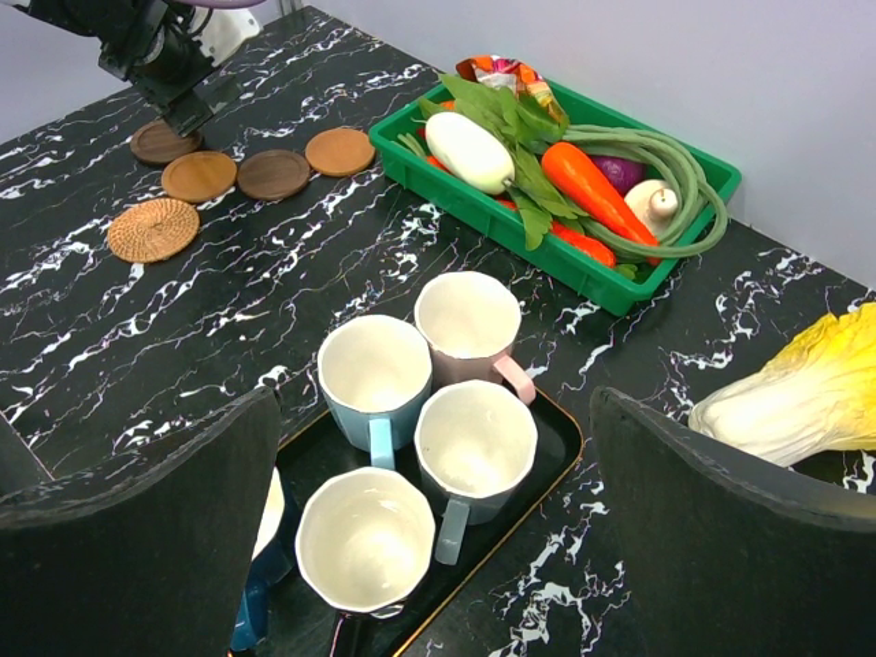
A sideways reach starts at the yellow cabbage and ends at the light blue cup at pixel (372,362). Which image direction is that, left or right?
=> Left
From the camera's view, the yellow cabbage is not on which side of the pink cup at pixel (467,314): left or right?
=> Left
